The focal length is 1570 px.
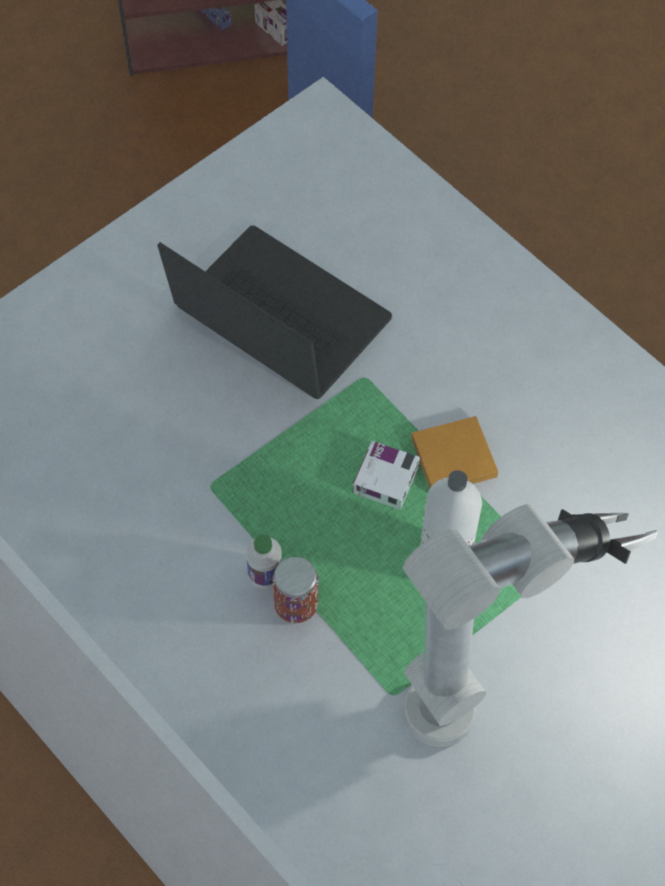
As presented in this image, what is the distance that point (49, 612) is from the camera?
210.6 centimetres

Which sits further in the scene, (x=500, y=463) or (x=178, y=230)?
(x=178, y=230)

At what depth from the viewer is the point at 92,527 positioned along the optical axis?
8.956 feet

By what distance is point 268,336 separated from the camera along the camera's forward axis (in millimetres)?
2752

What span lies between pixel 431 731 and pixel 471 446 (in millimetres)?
534

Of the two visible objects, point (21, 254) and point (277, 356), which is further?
point (21, 254)

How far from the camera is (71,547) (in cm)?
271.1

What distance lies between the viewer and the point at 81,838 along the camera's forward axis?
130.81 inches

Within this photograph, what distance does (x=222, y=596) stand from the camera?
2.669 meters

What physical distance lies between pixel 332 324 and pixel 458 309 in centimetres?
24.1

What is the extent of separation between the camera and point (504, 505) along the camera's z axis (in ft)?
9.042

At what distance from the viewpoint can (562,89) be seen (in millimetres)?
4323

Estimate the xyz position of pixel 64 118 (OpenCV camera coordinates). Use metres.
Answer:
(-0.726, -0.880, 4.262)

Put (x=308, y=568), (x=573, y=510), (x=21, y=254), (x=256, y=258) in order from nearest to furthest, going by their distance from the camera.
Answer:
(x=308, y=568) < (x=573, y=510) < (x=256, y=258) < (x=21, y=254)

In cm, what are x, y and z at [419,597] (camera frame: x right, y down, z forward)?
(14.8, 26.2, 266.9)

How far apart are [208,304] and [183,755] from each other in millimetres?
1041

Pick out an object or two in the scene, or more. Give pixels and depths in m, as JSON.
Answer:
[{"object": "laptop", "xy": [286, 298], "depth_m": 2.947}]

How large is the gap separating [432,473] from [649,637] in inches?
18.27
